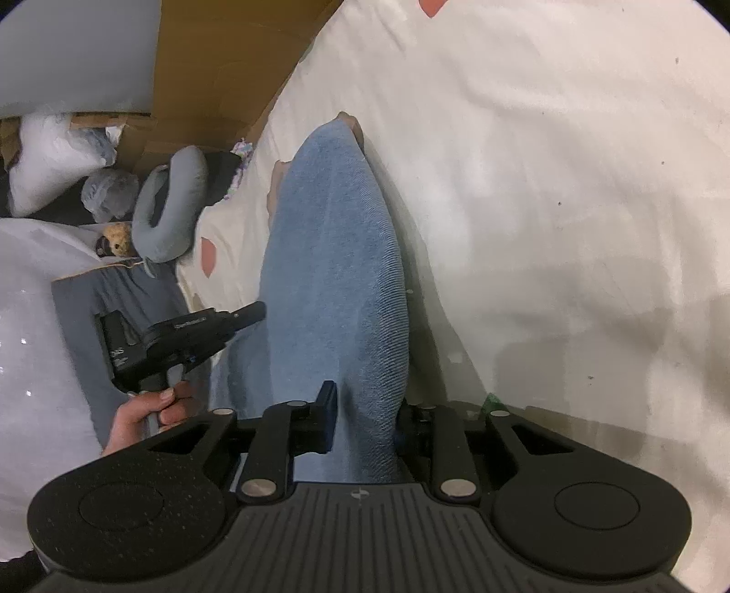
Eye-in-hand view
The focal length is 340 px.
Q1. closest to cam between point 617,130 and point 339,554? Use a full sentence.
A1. Measured from the camera, the closer of point 617,130 and point 339,554 is point 339,554.

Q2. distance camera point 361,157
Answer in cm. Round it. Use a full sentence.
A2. The distance between the lens and point 361,157 is 18 centimetres.

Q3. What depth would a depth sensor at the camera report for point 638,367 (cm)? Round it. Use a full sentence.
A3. Seen from the camera, point 638,367 lies at a depth of 8 centimetres.

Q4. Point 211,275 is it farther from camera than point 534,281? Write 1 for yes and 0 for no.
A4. 1

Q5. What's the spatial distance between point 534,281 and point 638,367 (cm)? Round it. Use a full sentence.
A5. The segment joining point 534,281 and point 638,367 has a length of 5 centimetres.

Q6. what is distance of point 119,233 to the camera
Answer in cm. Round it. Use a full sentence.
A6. In this image, the depth of point 119,233 is roughly 74 centimetres.

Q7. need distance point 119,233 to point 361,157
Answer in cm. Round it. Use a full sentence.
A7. The distance separating point 119,233 and point 361,157 is roughly 88 centimetres.

